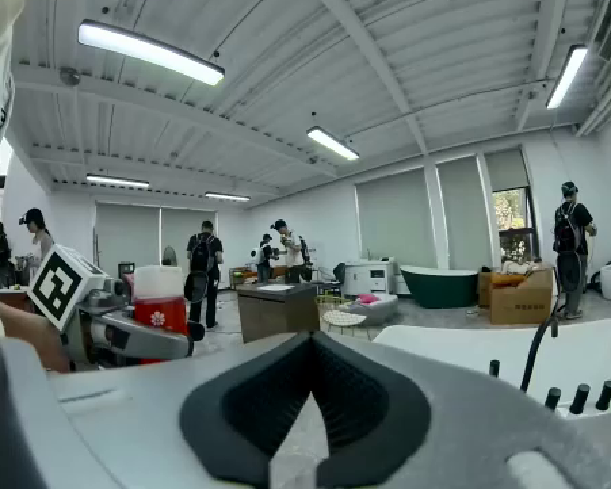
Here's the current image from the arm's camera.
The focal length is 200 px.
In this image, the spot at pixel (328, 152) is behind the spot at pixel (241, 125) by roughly 1.04 meters.
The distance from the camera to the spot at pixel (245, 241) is 6.20 meters.
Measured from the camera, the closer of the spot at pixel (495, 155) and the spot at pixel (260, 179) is the spot at pixel (495, 155).
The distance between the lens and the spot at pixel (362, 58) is 1.47 meters.
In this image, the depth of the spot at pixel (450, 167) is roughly 3.09 meters.
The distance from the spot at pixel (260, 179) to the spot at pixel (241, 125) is 2.24 meters.
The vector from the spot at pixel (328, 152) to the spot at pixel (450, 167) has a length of 2.26 meters.
